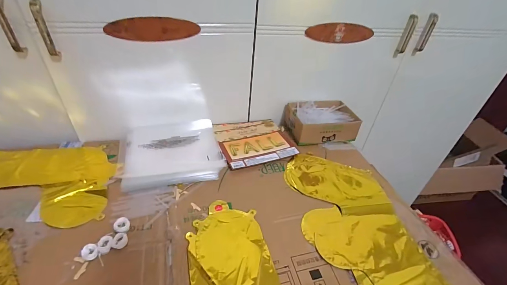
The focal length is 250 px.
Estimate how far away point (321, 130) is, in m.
0.714
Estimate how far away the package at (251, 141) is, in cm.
70.1
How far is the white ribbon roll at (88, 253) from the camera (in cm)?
41.9
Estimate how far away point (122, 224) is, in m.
0.463
